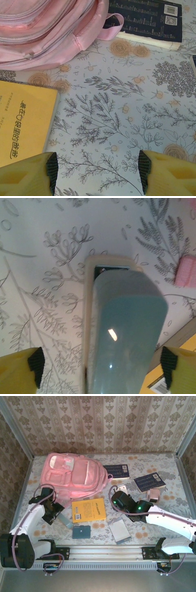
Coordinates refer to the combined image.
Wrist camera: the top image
range to the yellow book near (1, 126) from gripper tips: 20.6 centimetres
